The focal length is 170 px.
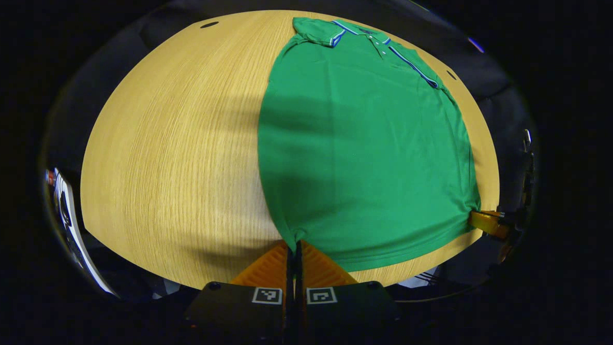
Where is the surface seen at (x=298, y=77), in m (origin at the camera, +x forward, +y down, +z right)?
(0.170, -0.130, -0.008)

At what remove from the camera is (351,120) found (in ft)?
0.549

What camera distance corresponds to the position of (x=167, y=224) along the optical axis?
4.46 inches

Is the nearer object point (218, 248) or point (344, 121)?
point (218, 248)

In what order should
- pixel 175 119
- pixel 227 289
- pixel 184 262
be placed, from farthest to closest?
pixel 175 119 > pixel 184 262 > pixel 227 289

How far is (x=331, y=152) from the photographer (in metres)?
0.155

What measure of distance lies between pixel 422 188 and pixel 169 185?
0.924ft

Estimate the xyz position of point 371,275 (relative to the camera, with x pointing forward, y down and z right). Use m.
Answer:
(0.141, 0.130, 0.076)

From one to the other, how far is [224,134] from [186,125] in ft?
0.167

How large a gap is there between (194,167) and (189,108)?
0.083 m

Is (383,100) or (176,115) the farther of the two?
(383,100)

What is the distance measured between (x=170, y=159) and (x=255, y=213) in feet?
0.357

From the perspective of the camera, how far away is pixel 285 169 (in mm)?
147

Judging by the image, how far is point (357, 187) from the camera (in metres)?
0.152

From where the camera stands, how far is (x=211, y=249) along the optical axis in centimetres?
11.9

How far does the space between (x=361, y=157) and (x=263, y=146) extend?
9.6 centimetres

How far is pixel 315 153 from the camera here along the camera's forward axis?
0.153 metres

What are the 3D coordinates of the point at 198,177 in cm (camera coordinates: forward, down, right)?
(13.0, 0.4, -10.0)

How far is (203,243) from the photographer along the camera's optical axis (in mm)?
119

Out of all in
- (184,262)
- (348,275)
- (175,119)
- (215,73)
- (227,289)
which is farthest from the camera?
(215,73)

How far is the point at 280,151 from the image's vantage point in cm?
14.9

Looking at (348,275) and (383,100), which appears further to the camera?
(383,100)

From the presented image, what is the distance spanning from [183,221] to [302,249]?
116 mm
